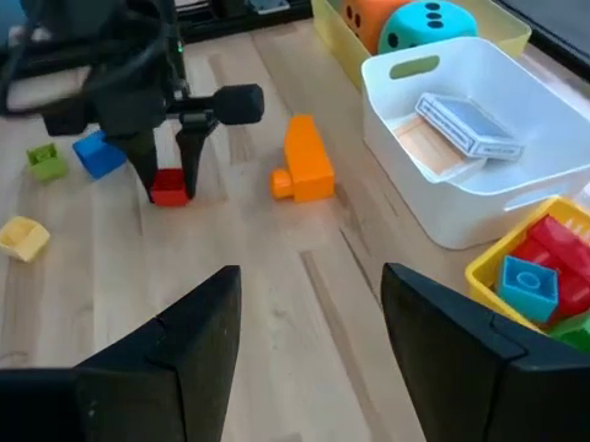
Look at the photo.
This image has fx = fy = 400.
The gripper's remaining advance to be level with the small blue block at pixel (527, 292) is 12.0 cm.
Relative to the gripper, the small blue block at pixel (527, 292) is on the right.
Ignoring sideways offset, the orange block at pixel (304, 183) is ahead of the fingertips along the gripper's pointing direction by 26.0 cm.
